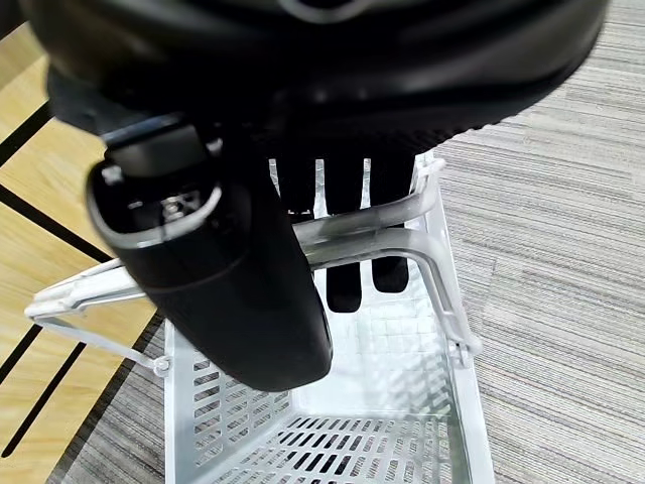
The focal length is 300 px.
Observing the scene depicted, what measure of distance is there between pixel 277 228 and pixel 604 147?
1.038 m

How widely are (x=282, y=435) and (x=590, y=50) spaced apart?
388mm

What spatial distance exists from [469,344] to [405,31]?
6.39 inches

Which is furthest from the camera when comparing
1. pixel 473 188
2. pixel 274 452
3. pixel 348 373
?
pixel 473 188

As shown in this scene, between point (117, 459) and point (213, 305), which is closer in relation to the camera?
point (213, 305)

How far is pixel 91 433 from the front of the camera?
2.051 feet

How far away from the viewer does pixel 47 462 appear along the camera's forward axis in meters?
0.495

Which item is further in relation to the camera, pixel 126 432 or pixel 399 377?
pixel 126 432

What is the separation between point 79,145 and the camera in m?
0.427

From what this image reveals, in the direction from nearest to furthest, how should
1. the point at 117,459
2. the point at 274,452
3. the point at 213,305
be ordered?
the point at 213,305
the point at 274,452
the point at 117,459

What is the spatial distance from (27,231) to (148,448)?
47.2cm

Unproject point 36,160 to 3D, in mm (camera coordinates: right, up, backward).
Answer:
(-365, 117, -386)

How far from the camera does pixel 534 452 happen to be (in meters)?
0.487

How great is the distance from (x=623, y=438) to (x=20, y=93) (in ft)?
3.197

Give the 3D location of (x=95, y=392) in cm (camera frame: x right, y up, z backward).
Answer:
(-41.4, -25.7, -55.3)

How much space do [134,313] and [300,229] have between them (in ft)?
2.039

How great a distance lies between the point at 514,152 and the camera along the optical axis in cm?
80.6

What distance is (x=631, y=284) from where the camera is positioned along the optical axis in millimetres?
585

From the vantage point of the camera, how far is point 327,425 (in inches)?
13.84

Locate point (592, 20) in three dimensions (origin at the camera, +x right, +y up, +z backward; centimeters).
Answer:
(4.4, 3.7, -4.8)

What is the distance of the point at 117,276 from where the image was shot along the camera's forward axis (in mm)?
150

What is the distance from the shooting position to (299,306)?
7.8 cm

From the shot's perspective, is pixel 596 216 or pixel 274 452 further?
pixel 596 216
